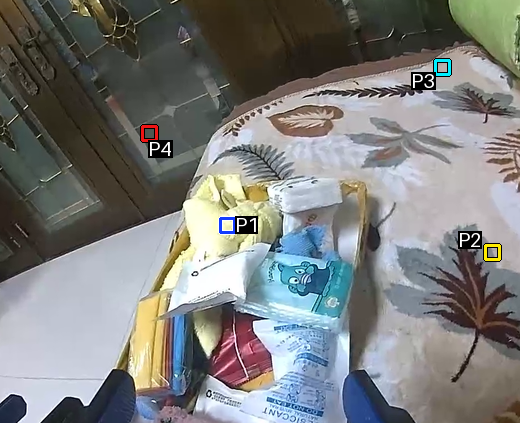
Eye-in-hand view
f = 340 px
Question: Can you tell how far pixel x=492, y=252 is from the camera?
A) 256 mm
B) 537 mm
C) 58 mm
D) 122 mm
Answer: A

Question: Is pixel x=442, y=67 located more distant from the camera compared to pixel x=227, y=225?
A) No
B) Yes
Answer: B

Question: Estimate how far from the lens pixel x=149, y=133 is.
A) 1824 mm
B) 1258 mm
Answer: B

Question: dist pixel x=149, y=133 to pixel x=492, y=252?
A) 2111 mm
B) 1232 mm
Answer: B

